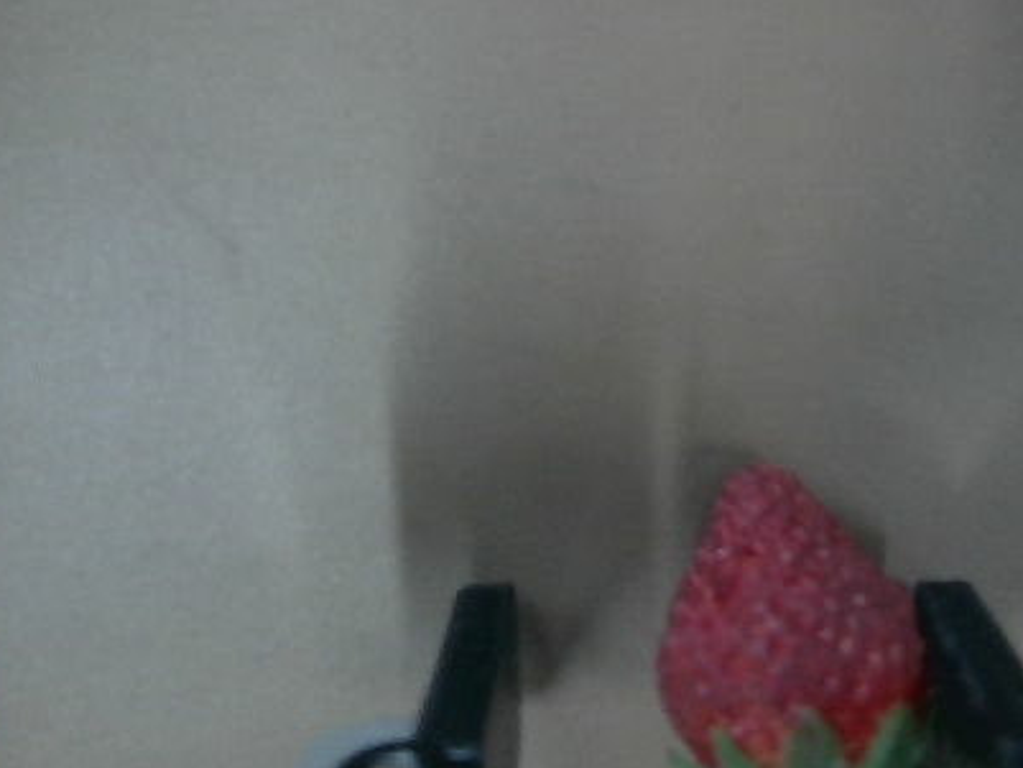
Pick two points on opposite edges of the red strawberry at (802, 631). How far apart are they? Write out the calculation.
True size: about 2.9 cm
Opposite edges: (668, 635), (918, 628)
Apparent size = sqrt((918 - 668)^2 + (635 - 628)^2) = 250 px
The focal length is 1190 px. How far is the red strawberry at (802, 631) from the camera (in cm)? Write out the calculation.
Depth = focal length * true size / apparent size = 1190 * 2.9 / 250 = 13.8 cm
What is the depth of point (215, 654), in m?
0.152
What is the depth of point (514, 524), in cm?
15.2
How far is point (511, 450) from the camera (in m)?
0.149
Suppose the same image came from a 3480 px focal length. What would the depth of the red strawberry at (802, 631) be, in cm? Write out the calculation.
Depth = focal length * true size / apparent size = 3480 * 2.9 / 250 = 40.4 cm
